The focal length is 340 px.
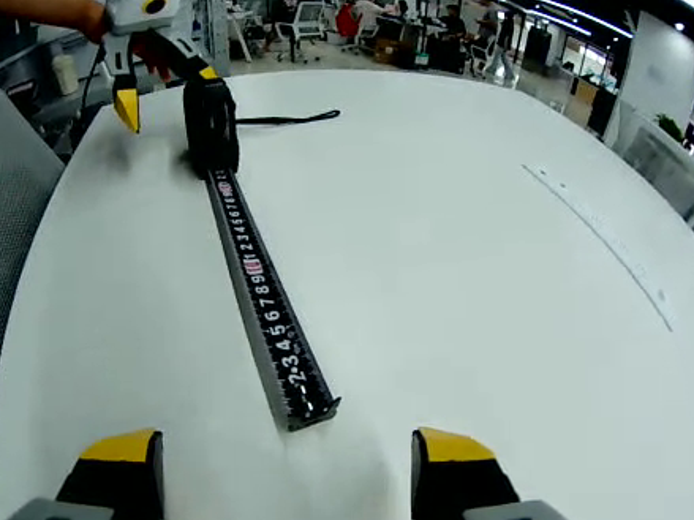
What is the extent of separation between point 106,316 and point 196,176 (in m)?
0.170

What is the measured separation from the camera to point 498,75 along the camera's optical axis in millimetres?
4256

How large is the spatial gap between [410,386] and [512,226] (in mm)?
205

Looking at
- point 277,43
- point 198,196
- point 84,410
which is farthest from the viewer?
point 277,43

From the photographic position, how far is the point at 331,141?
36.8 cm

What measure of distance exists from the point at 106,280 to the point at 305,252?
0.479 ft

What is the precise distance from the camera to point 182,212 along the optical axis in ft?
0.821

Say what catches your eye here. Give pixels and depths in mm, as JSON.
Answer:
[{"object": "hook", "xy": [312, 411], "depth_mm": 139}]

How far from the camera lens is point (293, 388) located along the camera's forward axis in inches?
5.77

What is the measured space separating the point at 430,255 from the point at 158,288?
19.6 centimetres

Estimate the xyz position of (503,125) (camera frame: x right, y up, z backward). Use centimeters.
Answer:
(29.9, 24.7, -53.9)

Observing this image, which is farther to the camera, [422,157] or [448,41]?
[448,41]

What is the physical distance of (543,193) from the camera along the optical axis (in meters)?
0.365

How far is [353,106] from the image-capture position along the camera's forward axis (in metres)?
0.469

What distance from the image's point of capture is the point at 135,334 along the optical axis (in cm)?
16.6

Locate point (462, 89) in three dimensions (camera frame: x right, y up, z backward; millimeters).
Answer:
(291, 406, -697)

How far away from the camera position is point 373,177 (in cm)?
31.9

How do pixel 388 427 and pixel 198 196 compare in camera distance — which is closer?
pixel 388 427
